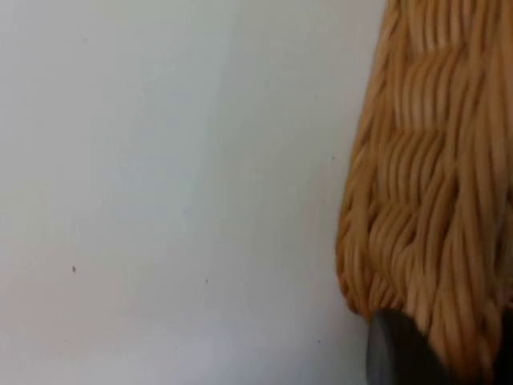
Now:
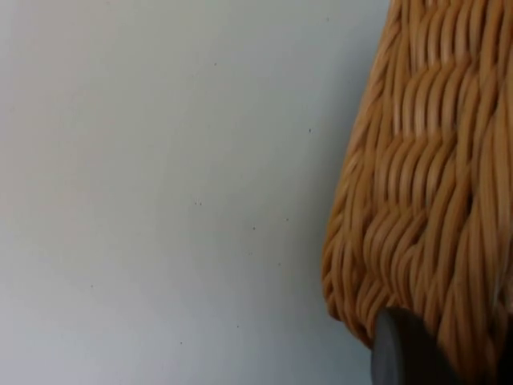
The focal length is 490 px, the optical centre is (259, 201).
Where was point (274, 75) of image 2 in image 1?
out of view
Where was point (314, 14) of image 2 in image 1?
out of view
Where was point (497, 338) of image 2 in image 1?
on the gripper
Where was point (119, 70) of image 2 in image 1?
out of view
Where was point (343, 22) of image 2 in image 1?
out of view
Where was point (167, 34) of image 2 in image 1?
out of view
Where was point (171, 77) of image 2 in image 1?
out of view
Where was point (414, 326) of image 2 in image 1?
on the gripper
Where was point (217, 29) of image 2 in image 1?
out of view
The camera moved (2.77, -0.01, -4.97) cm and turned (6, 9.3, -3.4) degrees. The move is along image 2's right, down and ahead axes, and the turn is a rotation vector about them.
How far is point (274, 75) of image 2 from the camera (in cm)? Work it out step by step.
Same point in image 1: out of view, so can't triangulate
Estimated depth ≈ 25.6 cm
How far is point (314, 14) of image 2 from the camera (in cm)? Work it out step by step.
Same point in image 1: out of view, so can't triangulate
Estimated depth ≈ 26.1 cm
